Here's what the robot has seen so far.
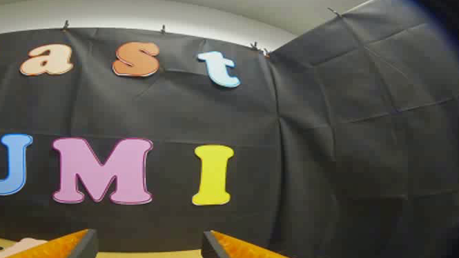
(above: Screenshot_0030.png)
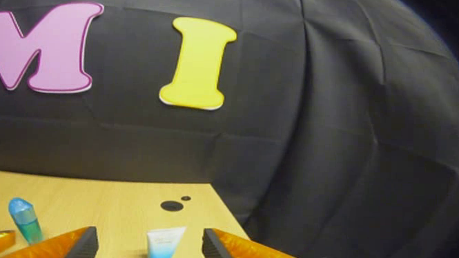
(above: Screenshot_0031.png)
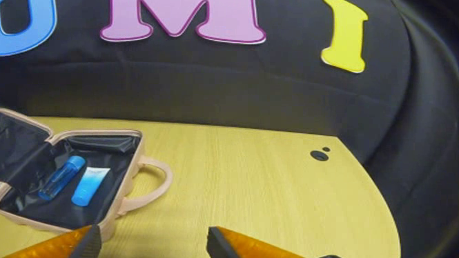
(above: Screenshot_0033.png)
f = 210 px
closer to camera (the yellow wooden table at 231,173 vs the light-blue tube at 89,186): The light-blue tube.
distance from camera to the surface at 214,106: 23 inches.
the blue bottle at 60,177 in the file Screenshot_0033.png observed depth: 12 inches.
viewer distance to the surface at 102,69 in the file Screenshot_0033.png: 18 inches.
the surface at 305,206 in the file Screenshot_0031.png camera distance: 25 inches.
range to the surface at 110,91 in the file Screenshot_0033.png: 20 inches.
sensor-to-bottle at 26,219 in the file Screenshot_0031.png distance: 6 inches.
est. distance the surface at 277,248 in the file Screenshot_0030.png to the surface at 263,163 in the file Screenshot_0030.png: 19 inches.
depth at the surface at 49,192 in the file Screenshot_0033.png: 11 inches.
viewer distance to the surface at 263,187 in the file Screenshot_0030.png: 37 inches.
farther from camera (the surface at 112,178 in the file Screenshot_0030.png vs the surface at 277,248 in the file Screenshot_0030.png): The surface at 277,248 in the file Screenshot_0030.png.
